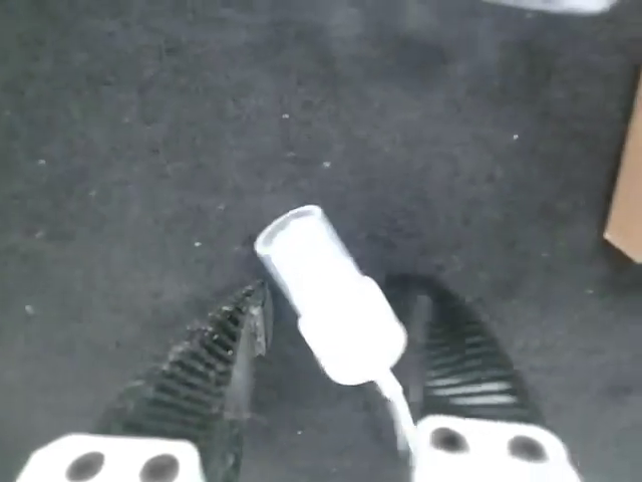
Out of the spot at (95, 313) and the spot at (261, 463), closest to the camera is the spot at (95, 313).
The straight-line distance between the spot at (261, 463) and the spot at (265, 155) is 10.8 cm.
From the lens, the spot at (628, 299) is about 14.7 cm away.
